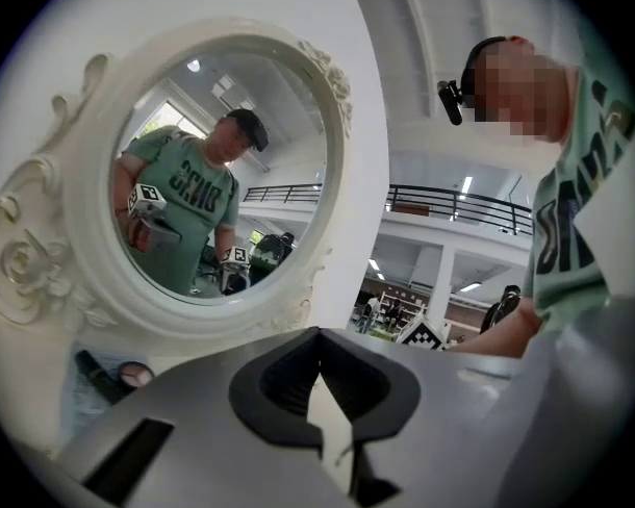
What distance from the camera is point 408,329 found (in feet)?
0.775

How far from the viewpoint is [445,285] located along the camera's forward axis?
2.117 metres

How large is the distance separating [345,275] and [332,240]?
277 mm

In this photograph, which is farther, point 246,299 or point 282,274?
point 282,274

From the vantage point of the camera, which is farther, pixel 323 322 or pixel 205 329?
pixel 323 322

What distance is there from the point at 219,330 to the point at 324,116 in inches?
23.28

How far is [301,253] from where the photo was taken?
0.419 m

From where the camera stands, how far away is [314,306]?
51.7 cm

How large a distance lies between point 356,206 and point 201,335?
25.45 inches

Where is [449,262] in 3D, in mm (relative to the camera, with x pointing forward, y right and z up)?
(2193, 2197, -155)

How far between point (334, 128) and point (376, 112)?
586 millimetres

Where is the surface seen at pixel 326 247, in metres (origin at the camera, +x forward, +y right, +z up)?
(0.457, 0.026, 0.020)

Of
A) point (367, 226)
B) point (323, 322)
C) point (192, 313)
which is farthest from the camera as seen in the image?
point (367, 226)

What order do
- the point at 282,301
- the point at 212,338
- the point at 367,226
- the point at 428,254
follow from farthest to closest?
the point at 428,254 → the point at 367,226 → the point at 282,301 → the point at 212,338

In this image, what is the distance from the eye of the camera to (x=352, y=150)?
459mm

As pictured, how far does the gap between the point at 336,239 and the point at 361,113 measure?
557mm

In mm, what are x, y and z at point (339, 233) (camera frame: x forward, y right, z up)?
(537, 77, 70)

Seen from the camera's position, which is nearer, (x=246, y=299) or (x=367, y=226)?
(x=246, y=299)

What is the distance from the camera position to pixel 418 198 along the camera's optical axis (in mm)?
3115

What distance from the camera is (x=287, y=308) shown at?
38.8 cm

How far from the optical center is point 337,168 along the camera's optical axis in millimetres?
448

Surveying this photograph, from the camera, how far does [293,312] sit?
1.306ft

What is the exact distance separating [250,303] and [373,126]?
0.948 meters
